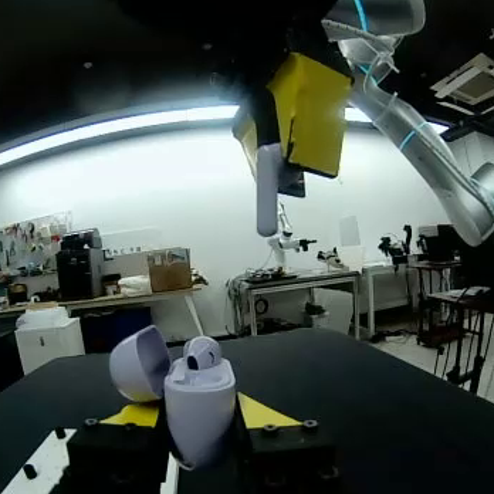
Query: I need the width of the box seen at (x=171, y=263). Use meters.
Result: 0.33 metres.
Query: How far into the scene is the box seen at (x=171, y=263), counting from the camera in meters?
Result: 2.44 metres.
